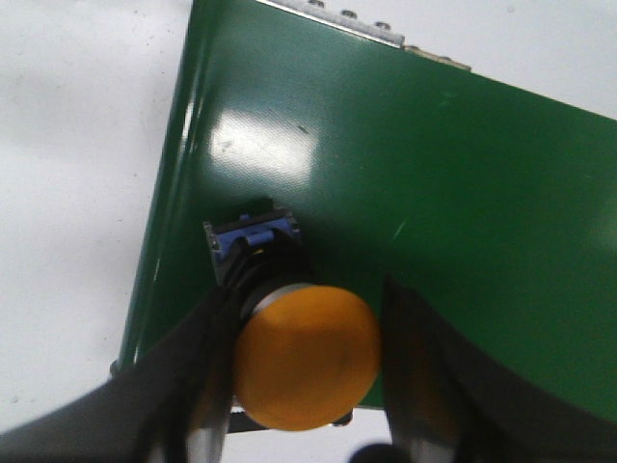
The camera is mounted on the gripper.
1. is the spot at x=603, y=323 behind the spot at x=412, y=231 depth-wise
yep
2. is the spot at x=546, y=151 behind the spot at x=208, y=449 depth-wise
yep
3. is the spot at x=484, y=194 behind the spot at x=422, y=46 depth-wise
nope
4. What is the distance between the camera and the spot at x=81, y=143? Tell me briefly.
About 22.9 cm from the camera.
